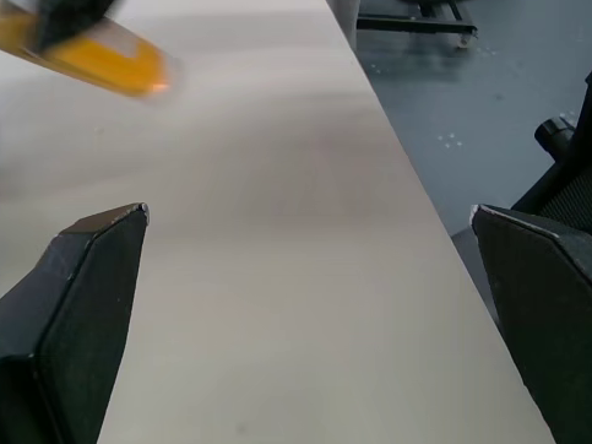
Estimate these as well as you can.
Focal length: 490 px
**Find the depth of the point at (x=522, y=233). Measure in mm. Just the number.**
85

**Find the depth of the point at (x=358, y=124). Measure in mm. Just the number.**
325

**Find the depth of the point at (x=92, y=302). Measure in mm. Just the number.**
71

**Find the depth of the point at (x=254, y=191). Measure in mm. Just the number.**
278

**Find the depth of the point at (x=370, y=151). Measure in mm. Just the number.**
306

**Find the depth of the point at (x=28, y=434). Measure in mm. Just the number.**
61

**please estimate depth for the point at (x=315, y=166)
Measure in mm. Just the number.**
295

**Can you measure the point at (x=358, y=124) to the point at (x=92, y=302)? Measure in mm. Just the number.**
275

